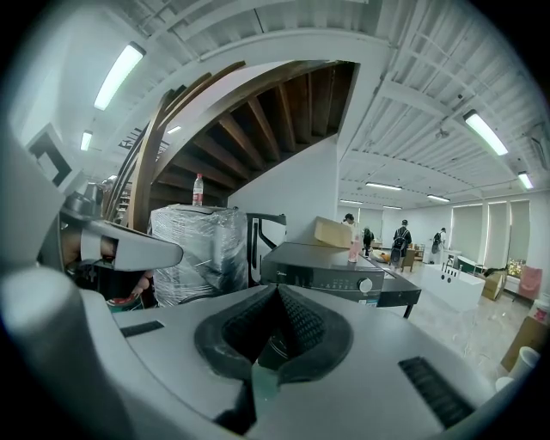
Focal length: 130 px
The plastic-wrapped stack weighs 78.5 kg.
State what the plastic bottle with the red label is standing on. The bottle is standing on top of a stack wrapped in clear plastic.
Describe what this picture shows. A fisheye view from a gripper shows a bright white room with a dark wooden staircase, a plastic-wrapped stack, a dark appliance-like box with a round knob, and a few people in the background.
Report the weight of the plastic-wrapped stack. 78.5 kg
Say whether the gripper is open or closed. The gripper looks closed or nearly closed, with its fingertips meeting.
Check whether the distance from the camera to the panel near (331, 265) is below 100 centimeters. Yes.
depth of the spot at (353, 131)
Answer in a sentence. That's 148.0 centimeters.
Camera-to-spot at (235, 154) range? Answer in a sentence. I'd say 142.7 centimeters.
